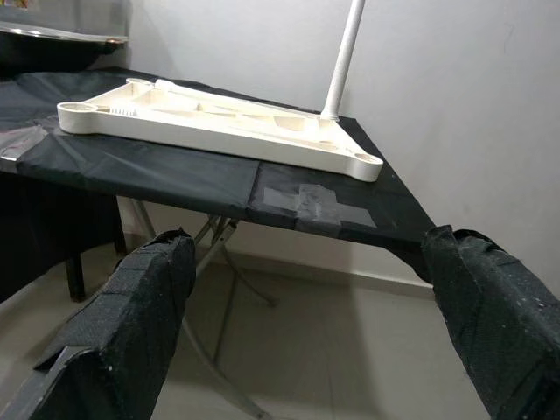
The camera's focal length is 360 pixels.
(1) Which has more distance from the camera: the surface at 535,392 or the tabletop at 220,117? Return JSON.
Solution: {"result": "tabletop at 220,117"}
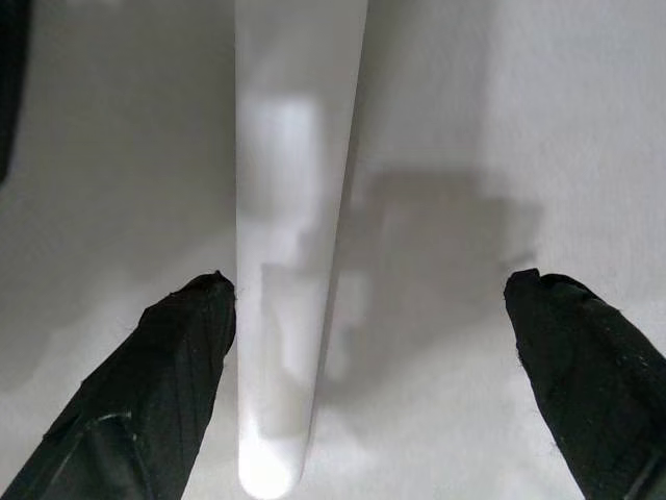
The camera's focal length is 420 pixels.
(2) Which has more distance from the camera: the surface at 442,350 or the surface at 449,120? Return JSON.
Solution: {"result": "surface at 442,350"}
